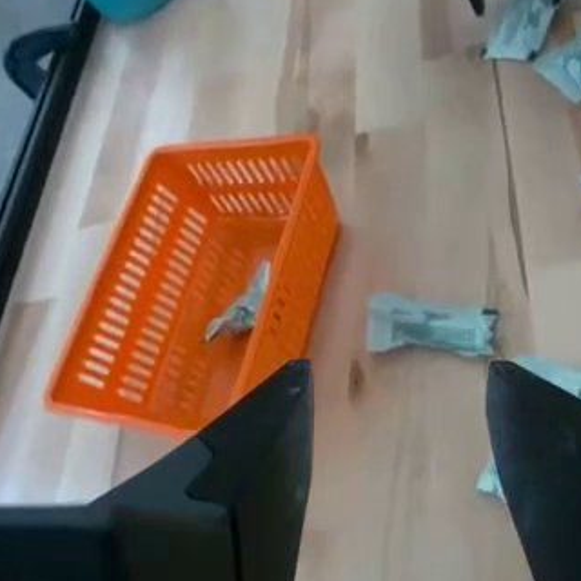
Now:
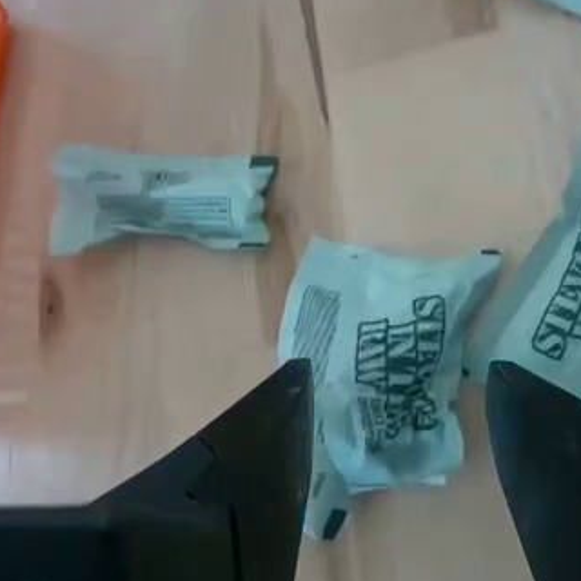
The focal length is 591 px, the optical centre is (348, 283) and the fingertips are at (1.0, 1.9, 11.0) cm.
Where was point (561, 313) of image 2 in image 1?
out of view
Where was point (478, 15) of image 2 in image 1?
out of view
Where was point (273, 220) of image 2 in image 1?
[495, 344]
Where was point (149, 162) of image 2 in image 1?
[424, 306]
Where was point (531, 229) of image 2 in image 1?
out of view
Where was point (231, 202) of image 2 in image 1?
[475, 332]
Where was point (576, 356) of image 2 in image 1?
out of view
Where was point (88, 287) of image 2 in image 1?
[379, 372]
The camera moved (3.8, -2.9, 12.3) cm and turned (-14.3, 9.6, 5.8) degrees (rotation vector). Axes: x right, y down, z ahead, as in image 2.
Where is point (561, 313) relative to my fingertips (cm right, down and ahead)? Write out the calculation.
Match in image 1: out of view, so can't triangulate
Depth ≈ 11.3 cm
Right of the camera = (x - centre x) · depth / focal length = (561 - 348) · 11.3 / 591 = 4.1 cm
Down from the camera = (y - centre y) · depth / focal length = (313 - 283) · 11.3 / 591 = 0.6 cm
From the fingertips = (right, down, depth) - fingertips = (4.1, 0.6, 11.3) - (1.0, 1.9, 11.0) = (3.1, -1.3, 0.3) cm
Between the fingers? maybe
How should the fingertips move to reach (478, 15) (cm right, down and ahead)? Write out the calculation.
Match in image 1: out of view, so can't triangulate
Depth ≈ 13.8 cm
Right of the camera = (x - centre x) · depth / focal length = (478 - 348) · 13.8 / 591 = 3.0 cm
Down from the camera = (y - centre y) · depth / focal length = (15 - 283) · 13.8 / 591 = -6.3 cm
From the fingertips = (right, down, depth) - fingertips = (3.0, -6.3, 13.8) - (1.0, 1.9, 11.0) = (2.0, -8.2, 2.8) cm
Between the fingers? no
